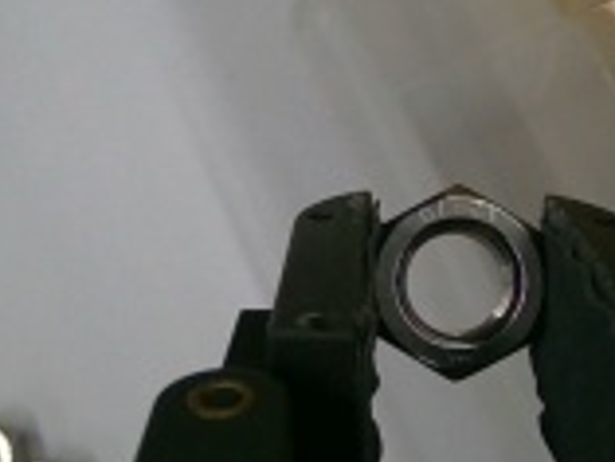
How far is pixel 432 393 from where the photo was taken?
252mm

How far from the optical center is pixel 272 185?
0.270 metres

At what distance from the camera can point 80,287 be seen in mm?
271

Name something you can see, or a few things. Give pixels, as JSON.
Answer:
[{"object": "hex nut", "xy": [456, 279]}]

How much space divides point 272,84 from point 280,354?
8.27 inches

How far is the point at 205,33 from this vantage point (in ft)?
0.929

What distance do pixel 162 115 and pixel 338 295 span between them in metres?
0.208

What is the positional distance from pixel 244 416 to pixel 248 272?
7.77 inches

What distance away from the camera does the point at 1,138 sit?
28.4 centimetres

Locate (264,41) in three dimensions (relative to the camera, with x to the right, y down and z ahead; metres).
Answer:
(-0.014, -0.063, 0.280)

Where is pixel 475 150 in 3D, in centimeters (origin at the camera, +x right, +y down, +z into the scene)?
(5.3, -2.5, 26.5)

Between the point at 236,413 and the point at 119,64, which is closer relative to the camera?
the point at 236,413

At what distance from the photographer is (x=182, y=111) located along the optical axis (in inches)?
10.97

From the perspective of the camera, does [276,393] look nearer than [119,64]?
Yes

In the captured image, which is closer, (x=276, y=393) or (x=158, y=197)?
(x=276, y=393)

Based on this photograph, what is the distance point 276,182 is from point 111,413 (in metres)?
0.086

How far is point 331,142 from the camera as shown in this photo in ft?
0.889

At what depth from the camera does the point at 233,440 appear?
66 mm
